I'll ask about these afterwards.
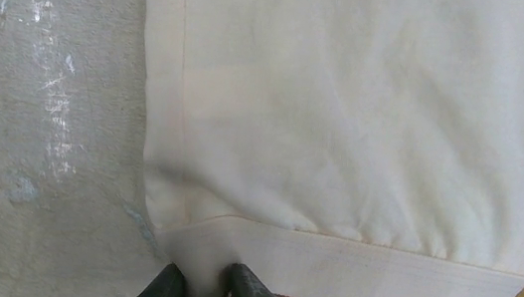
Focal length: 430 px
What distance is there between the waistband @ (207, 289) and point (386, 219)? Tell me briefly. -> Roughly 6.5 centimeters.
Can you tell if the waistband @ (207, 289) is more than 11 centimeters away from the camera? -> Yes
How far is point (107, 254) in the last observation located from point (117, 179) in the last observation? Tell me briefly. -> Just about 2.9 centimeters.
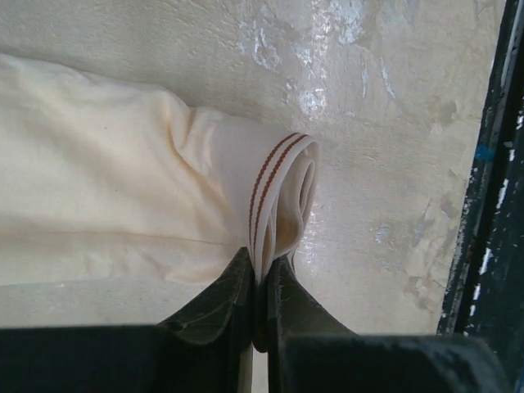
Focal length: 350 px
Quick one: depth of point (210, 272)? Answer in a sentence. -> Point (210, 272) sits about 17.4 centimeters away.
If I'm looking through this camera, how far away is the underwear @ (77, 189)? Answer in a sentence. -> It's 15.8 centimeters away.
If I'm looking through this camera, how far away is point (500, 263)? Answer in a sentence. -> The depth is 22.2 centimeters.
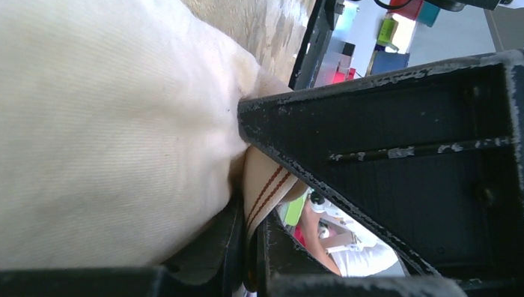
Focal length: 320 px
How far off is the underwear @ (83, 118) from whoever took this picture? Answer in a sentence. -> The camera is 5.8 centimeters from the underwear @ (83, 118).
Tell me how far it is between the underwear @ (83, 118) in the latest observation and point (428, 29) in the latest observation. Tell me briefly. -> Roughly 288.4 centimeters in a straight line.
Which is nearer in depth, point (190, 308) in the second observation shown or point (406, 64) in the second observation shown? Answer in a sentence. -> That's point (190, 308) in the second observation shown.
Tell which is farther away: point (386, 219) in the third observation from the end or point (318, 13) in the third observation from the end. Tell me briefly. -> Farther: point (386, 219) in the third observation from the end
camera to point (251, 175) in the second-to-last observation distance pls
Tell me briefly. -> Estimated at 12.1 centimeters.
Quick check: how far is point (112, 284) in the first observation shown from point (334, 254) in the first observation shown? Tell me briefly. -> 8.0 centimeters or so.
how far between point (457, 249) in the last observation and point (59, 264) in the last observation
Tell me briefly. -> Estimated: 10.2 centimeters.
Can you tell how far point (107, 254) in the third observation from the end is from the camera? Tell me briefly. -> 14.4 centimeters, roughly.
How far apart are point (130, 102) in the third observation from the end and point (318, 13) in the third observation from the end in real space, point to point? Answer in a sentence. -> I'd say 6.2 centimeters.
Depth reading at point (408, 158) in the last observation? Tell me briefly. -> 9.6 centimeters or so.
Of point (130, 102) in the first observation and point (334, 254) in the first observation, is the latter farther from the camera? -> Yes
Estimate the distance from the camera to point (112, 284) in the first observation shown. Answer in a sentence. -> It's about 14.8 centimeters away.
